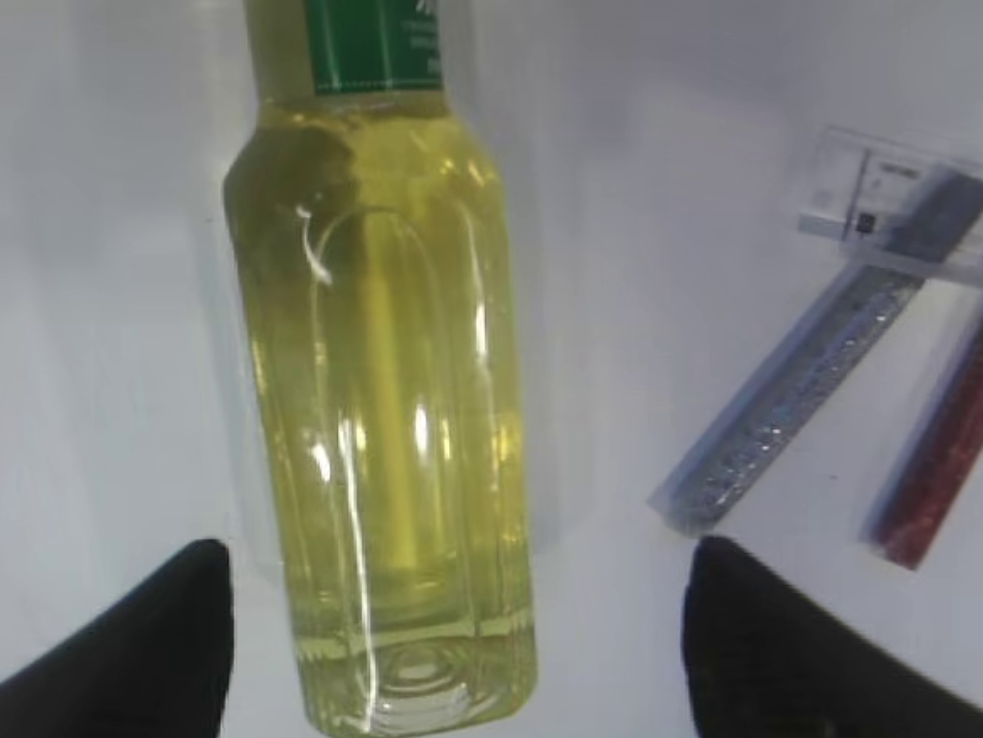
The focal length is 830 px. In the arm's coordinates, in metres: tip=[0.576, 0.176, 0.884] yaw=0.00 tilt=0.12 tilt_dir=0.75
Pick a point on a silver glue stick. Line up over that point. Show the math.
Silver glue stick: at (798, 396)
Going straight down, the gripper lands at: (431, 442)
Offset right in the image ≈ 0.111 m
Offset up in the image ≈ -0.007 m (measured parallel to the ground, though from here the point appears above the landing spot)
Image right, in the arm's axes = (cos(yaw), sin(yaw)) = (cos(0.00), sin(0.00)) = (1.000, 0.000)
Image up, in the arm's axes = (-sin(yaw), cos(yaw)) = (0.000, 1.000)
Move = offset right * image right + offset up * image up = 0.111 * (1.000, 0.000) + (-0.007) * (0.000, 1.000) = (0.111, -0.007) m
Target = tip + move = (0.576, 0.176) + (0.111, -0.007) = (0.687, 0.169) m
Length of the move = sqrt(0.111^2 + (-0.007)^2) = 0.111 m
Already lined up (within 0.02 m)? 0.111 >= 0.02, so no
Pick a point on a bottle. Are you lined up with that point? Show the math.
Bottle: at (381, 406)
Going straight down, the gripper lands at: (431, 442)
Offset right in the image ≈ -0.011 m
Offset up in the image ≈ 0.009 m
Image right, in the arm's axes = (cos(yaw), sin(yaw)) = (cos(0.00), sin(0.00)) = (1.000, 0.000)
Image up, in the arm's axes = (-sin(yaw), cos(yaw)) = (0.000, 1.000)
Move = offset right * image right + offset up * image up = -0.011 * (1.000, 0.000) + 0.009 * (0.000, 1.000) = (-0.011, 0.009) m
Target = tip + move = (0.576, 0.176) + (-0.011, 0.009) = (0.565, 0.185) m
Length of the move = sqrt((-0.011)^2 + 0.009^2) = 0.014 m
Lined up (within 0.02 m)? 0.014 < 0.02, so yes
